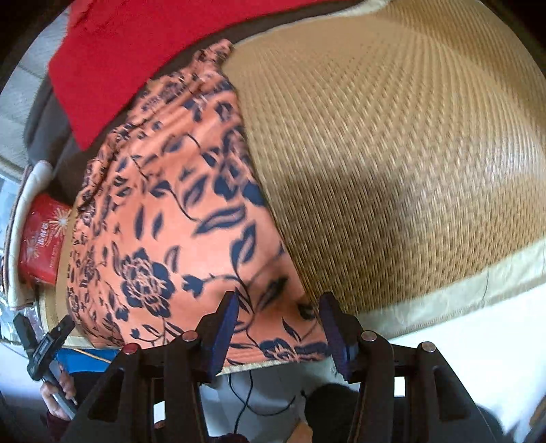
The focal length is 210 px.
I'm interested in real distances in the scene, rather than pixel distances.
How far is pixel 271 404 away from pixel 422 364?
0.70m

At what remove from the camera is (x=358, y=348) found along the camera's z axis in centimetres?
6.8

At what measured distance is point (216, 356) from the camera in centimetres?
7.0

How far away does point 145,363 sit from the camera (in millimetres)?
57

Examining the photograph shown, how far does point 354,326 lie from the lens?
0.262 ft

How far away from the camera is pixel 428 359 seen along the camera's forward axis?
0.05 metres

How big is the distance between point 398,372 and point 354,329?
0.03 m

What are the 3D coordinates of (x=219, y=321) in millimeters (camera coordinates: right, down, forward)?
(-25, 37, 87)

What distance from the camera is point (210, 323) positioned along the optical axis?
3.33 inches

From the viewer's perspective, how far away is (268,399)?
54.8cm

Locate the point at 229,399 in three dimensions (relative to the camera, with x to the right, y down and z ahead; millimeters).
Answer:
(-177, 600, 611)

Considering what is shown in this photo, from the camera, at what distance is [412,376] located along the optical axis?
53mm

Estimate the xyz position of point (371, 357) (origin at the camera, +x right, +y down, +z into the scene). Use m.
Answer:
(0.033, 0.042, 0.060)

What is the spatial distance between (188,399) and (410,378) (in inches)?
2.98

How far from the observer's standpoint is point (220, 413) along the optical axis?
0.61m
